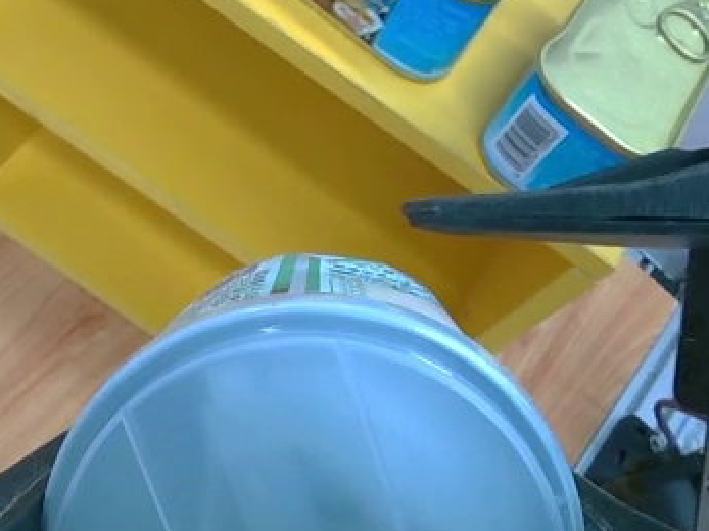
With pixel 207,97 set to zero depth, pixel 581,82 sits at -200 mm.
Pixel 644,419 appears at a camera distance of 715 mm.
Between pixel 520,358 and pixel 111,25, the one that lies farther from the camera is pixel 520,358.
